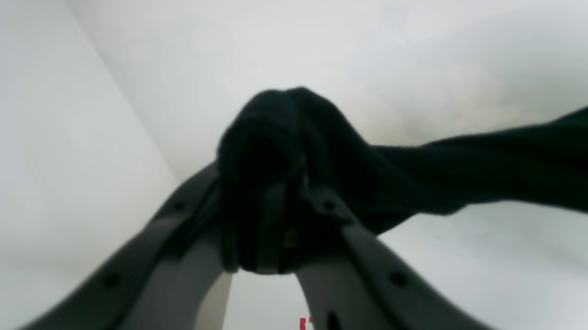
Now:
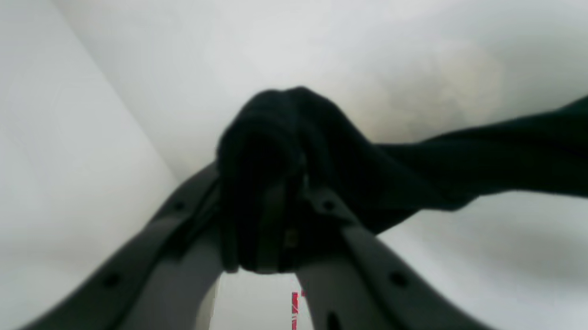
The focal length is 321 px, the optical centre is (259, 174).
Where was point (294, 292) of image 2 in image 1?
[303, 317]
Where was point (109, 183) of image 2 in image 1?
[128, 203]
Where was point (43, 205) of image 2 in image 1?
[67, 221]
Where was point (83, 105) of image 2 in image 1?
[109, 130]
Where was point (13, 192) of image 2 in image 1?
[42, 208]
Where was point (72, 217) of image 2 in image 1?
[93, 234]
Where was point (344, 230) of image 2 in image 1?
on the gripper
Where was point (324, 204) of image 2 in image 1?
on the gripper
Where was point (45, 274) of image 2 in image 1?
[64, 287]
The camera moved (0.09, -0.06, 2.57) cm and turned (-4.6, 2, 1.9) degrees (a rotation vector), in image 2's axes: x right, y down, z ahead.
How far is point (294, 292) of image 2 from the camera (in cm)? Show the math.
Match in image 1: (303, 317)
Lens distortion: small
With the camera's turn undone = (303, 317) rotated by (4.6, -2, -1.9) degrees = (295, 285)
Disparity in y = 285 − 292 = -7 px, too small to triangulate
Depth by eye ≈ 52.1 cm
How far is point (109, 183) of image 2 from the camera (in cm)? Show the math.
Match in image 1: (128, 203)
Lens distortion: small
With the camera's turn undone = (128, 203) rotated by (4.6, -2, -1.9) degrees = (116, 182)
Disparity in x = 116 − 109 = 7 px, too small to triangulate
Depth by eye ≈ 55.5 cm
